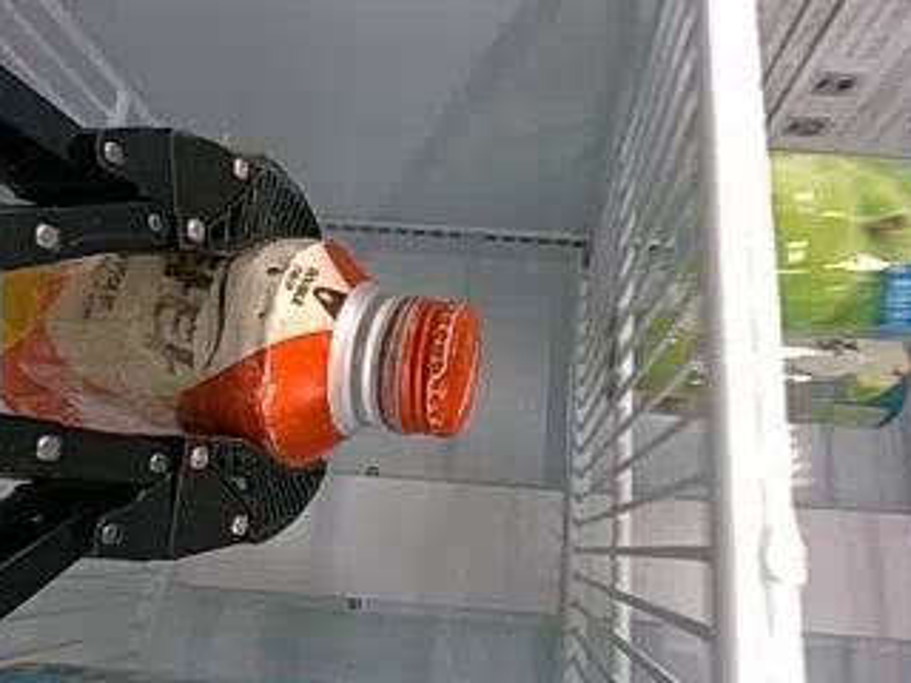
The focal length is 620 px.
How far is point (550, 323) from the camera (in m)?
0.50
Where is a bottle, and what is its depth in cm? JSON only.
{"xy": [254, 348], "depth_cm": 13.4}
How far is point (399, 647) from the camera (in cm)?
42.3
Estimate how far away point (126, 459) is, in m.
0.11
